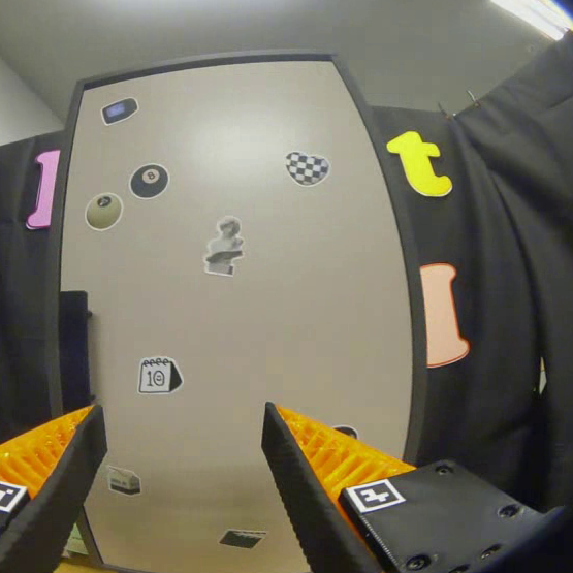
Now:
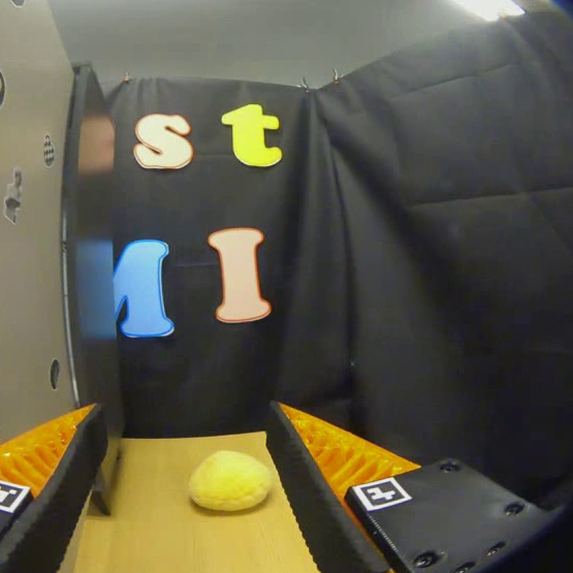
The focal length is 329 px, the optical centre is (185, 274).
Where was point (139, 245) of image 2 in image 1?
hidden
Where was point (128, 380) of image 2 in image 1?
hidden
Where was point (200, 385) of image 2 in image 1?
hidden
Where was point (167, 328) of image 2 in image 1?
hidden
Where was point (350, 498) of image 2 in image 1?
on the gripper
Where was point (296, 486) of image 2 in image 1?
on the gripper
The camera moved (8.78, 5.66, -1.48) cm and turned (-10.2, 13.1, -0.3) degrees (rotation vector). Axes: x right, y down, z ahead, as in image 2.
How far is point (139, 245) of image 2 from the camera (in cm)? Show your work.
Same point in image 1: hidden, so can't triangulate
Depth ~ 91.1 cm
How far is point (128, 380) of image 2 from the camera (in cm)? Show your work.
Same point in image 1: hidden, so can't triangulate
Depth ~ 90.3 cm
